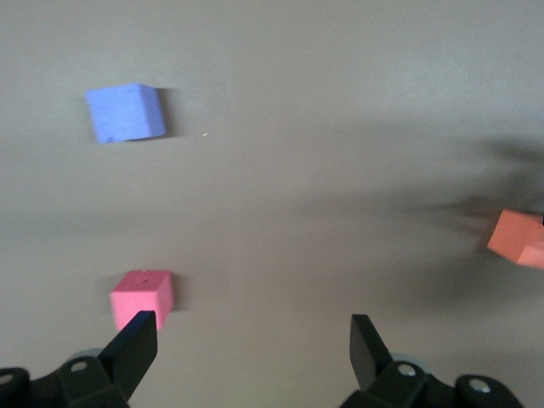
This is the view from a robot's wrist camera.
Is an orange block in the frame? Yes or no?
Yes

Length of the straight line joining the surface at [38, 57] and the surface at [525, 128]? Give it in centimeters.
~63.3 centimetres

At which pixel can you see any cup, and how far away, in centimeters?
Not in this picture

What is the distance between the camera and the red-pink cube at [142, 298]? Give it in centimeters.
~43.2 centimetres

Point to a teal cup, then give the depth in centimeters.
Can't see any teal cup

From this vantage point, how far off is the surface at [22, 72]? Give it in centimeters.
~40.4 centimetres

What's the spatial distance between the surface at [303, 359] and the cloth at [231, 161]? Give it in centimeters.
Not visible

